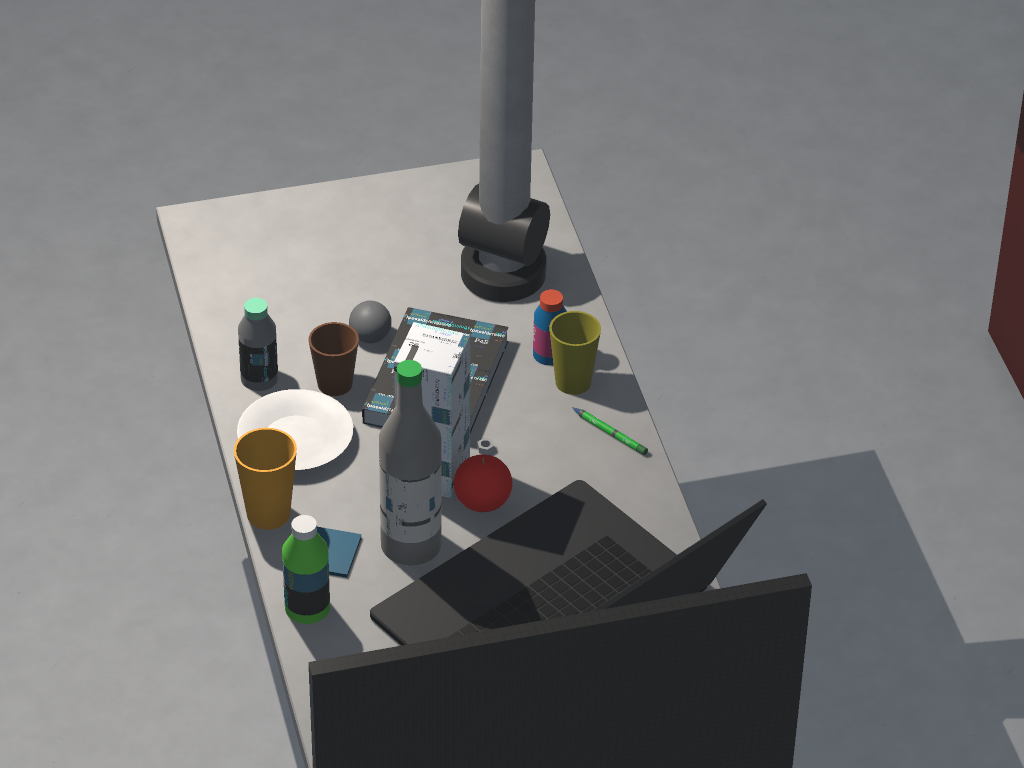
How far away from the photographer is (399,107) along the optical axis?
20.587 feet

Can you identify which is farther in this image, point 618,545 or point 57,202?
point 57,202

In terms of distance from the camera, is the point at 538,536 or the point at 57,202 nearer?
the point at 538,536

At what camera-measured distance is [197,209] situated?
15.503 feet

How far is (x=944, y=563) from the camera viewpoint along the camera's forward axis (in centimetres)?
545.0

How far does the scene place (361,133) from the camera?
6.22 meters

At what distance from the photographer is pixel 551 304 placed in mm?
4440

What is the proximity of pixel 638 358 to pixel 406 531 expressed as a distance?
164.7 cm

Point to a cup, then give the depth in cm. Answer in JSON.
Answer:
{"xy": [574, 350], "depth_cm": 439.7}

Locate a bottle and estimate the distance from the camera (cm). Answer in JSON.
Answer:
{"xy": [410, 475], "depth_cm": 412.8}

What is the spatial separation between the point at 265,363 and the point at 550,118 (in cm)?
192.4

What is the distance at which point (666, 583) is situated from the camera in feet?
13.18

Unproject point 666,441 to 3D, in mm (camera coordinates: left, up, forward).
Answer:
(-256, -95, 5645)

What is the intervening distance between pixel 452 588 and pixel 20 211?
209.6 centimetres

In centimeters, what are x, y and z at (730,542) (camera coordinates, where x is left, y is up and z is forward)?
(-26.2, -19.0, 407.5)

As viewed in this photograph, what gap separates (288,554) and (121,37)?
251.6 cm

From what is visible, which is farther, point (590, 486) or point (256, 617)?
point (256, 617)

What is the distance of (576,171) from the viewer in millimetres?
6148

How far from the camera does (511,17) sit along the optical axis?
14.082 feet
